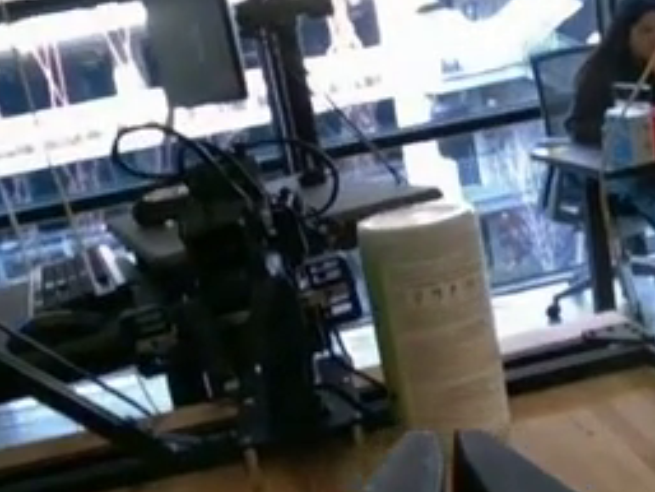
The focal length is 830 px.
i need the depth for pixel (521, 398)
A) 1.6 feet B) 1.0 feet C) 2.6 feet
C
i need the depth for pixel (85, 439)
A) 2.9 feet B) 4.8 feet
A
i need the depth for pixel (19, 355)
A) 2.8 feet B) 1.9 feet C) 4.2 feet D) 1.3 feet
A
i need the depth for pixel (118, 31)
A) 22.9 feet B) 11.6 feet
B
